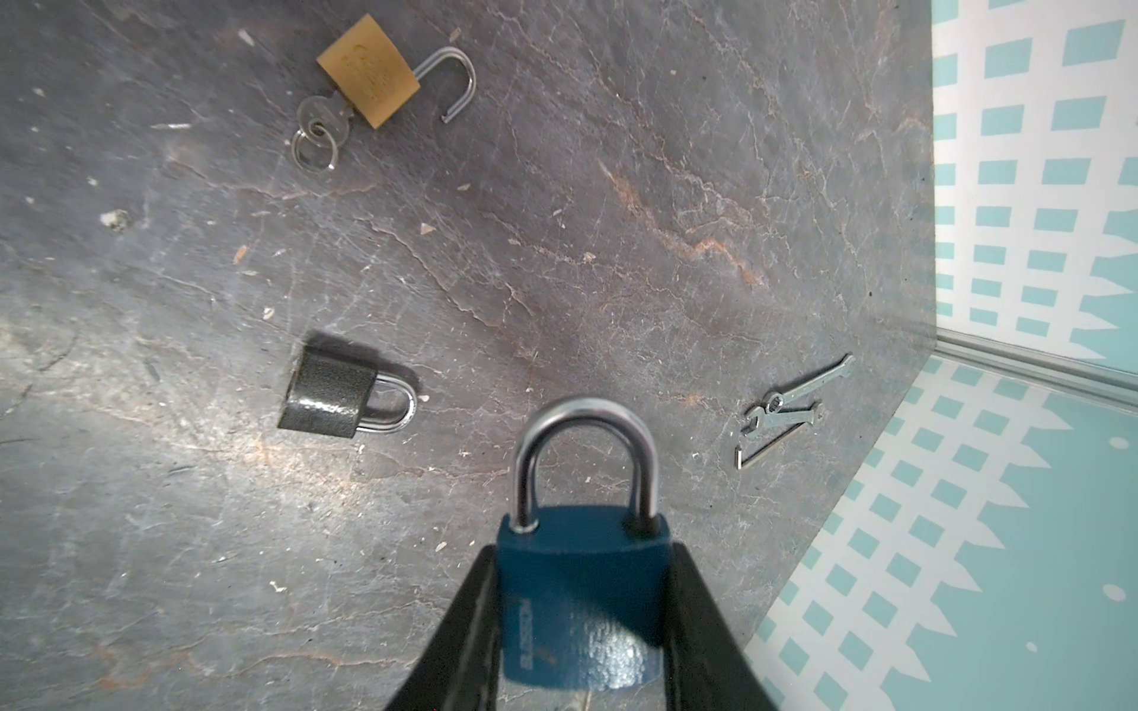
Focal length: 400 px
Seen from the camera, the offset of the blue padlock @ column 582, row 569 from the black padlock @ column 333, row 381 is 10 centimeters to the right, 3 centimeters down and 8 centimeters back.
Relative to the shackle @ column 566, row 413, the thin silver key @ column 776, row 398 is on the right in the image.
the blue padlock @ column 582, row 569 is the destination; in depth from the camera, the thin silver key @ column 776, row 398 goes closer
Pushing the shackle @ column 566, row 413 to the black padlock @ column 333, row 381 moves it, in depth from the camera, farther
